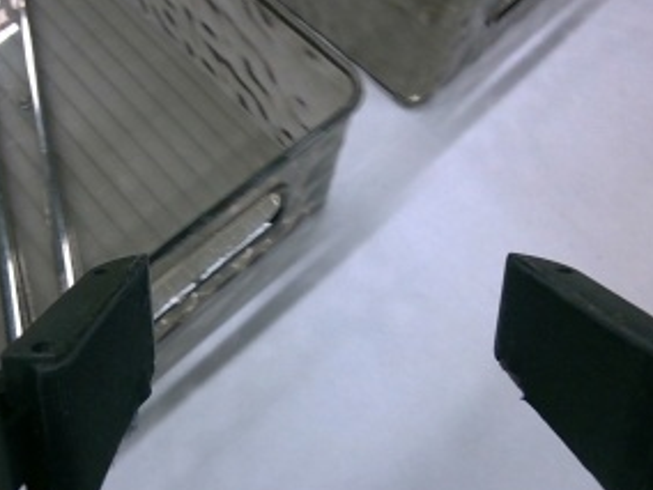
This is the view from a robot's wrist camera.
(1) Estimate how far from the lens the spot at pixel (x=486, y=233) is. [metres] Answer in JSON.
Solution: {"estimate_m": 0.227}
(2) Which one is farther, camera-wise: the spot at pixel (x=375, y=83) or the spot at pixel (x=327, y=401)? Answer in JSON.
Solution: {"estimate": "spot at pixel (x=375, y=83)"}
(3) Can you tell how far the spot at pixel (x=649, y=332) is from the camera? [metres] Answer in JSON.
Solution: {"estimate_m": 0.073}
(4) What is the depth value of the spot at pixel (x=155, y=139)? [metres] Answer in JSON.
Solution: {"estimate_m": 0.223}
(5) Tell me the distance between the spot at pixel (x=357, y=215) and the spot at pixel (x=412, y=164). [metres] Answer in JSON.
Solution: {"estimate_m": 0.037}
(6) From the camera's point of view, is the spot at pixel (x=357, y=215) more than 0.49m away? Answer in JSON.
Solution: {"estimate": false}
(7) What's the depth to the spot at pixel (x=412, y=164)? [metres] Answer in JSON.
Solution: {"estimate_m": 0.235}
